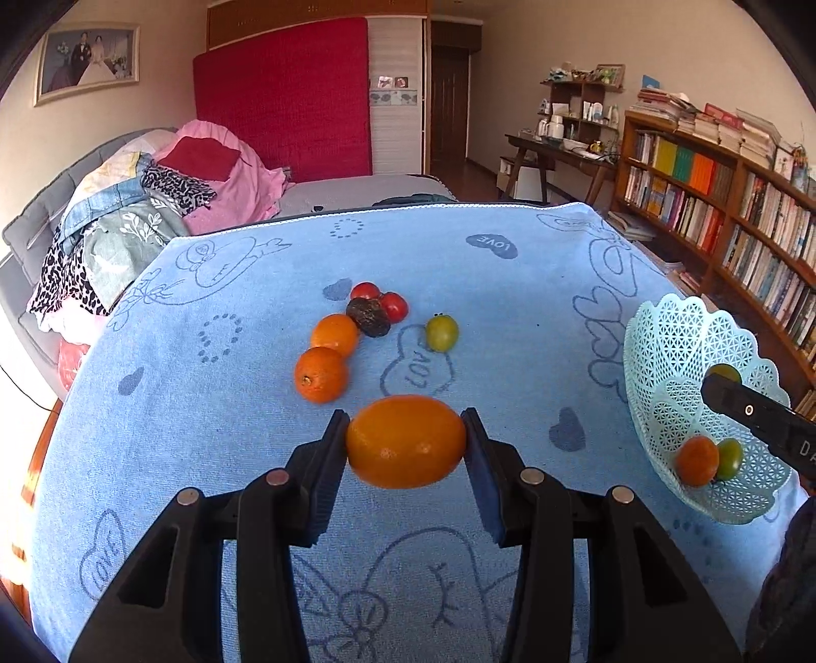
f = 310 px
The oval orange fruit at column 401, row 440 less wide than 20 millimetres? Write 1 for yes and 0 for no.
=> 0
